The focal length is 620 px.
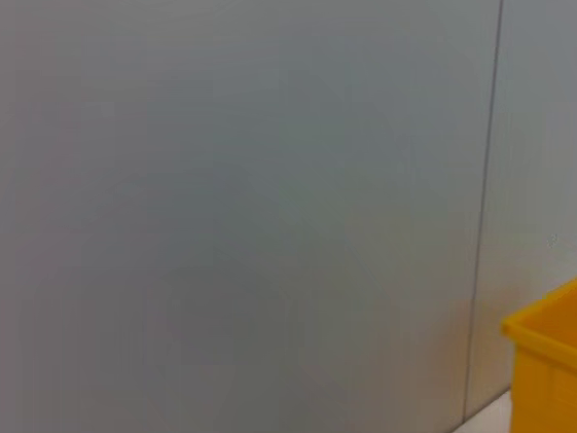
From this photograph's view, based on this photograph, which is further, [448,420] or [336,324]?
[448,420]

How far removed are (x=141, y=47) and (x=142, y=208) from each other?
0.059 meters

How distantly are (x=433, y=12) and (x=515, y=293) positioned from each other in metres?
0.254

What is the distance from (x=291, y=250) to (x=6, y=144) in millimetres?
144

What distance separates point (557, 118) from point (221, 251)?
1.026ft

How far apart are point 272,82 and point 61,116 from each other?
94mm

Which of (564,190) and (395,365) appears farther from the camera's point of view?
(564,190)

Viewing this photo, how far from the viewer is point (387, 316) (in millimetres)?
377

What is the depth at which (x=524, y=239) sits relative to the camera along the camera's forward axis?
48.2 centimetres

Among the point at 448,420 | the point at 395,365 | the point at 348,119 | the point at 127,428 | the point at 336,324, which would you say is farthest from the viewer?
the point at 448,420

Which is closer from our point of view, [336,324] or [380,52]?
[380,52]

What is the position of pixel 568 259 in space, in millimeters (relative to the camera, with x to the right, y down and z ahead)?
(241, 37, 551)

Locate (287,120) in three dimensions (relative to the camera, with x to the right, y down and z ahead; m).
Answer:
(0.000, -0.043, 0.279)

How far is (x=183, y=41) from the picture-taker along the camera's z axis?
0.232 meters

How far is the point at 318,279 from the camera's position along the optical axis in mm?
323

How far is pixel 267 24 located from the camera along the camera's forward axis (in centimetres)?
25.7

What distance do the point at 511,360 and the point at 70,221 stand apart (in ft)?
1.359

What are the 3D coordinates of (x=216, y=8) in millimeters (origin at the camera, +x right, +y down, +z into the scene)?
(-27, -79, 238)

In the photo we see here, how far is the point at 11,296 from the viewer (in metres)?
0.213

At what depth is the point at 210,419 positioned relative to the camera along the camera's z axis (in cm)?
29.4

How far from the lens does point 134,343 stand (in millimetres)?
252

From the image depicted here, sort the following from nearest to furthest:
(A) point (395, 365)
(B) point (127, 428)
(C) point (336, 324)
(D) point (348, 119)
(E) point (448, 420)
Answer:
(B) point (127, 428)
(D) point (348, 119)
(C) point (336, 324)
(A) point (395, 365)
(E) point (448, 420)

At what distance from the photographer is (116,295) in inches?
9.48
